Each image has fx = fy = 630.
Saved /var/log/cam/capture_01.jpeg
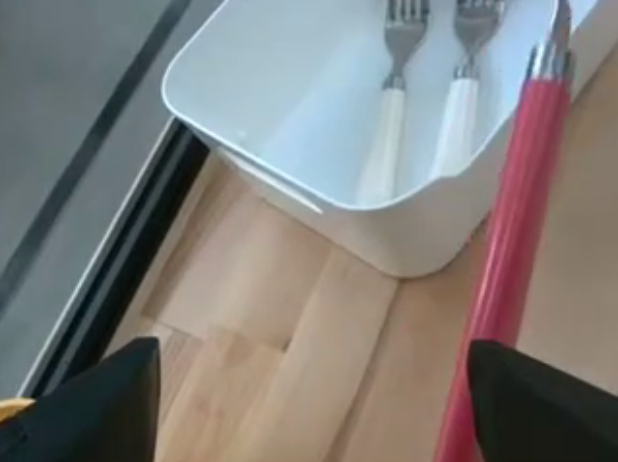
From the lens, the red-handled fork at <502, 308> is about 5.3 in away.
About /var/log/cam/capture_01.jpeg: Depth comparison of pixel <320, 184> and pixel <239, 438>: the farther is pixel <320, 184>.
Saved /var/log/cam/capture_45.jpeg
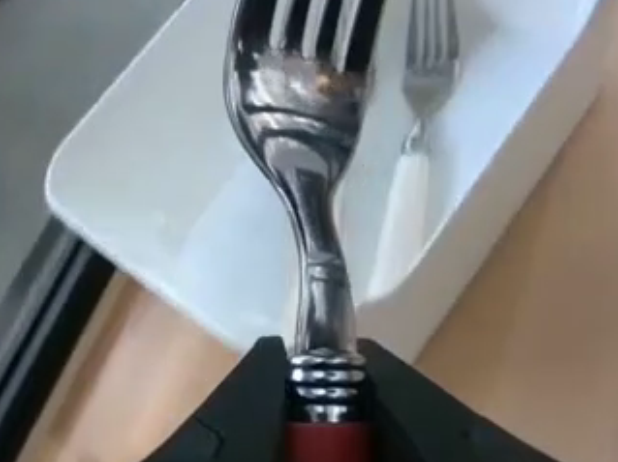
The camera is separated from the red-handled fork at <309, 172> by 3.9 in.
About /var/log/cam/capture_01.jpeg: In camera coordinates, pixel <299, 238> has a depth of 12.4 in.
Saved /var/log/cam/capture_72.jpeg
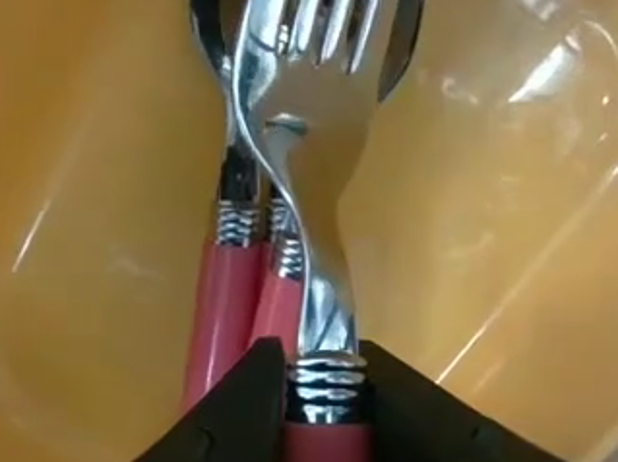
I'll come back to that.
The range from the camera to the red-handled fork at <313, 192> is 3.9 in.
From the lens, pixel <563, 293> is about 5.8 in away.
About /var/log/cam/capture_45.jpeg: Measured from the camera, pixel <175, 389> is 10.2 in away.
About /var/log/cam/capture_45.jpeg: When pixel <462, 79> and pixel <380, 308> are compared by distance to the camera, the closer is pixel <380, 308>.
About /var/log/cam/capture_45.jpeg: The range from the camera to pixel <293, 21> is 4.1 in.
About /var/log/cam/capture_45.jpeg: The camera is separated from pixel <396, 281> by 7.1 in.
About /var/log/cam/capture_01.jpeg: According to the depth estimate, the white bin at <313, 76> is 13.7 in from the camera.
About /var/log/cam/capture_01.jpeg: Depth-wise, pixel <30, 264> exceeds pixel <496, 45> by 48.3 in.
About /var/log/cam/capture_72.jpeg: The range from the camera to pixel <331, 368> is 3.3 in.
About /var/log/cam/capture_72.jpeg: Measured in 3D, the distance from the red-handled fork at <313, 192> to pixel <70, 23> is 2.7 in.
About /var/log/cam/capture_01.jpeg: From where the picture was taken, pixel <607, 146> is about 11.2 in away.
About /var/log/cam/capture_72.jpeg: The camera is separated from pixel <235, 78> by 4.0 in.
